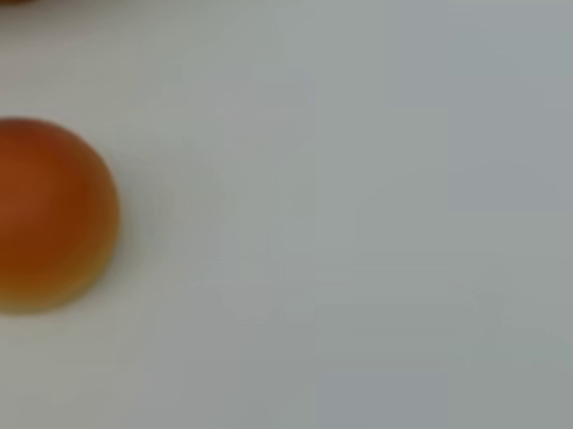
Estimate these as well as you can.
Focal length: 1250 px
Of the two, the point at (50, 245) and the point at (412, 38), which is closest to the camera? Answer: the point at (50, 245)
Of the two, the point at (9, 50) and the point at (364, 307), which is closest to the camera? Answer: the point at (364, 307)
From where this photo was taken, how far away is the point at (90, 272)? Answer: about 41.7 cm
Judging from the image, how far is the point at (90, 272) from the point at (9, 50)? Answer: about 12.9 cm
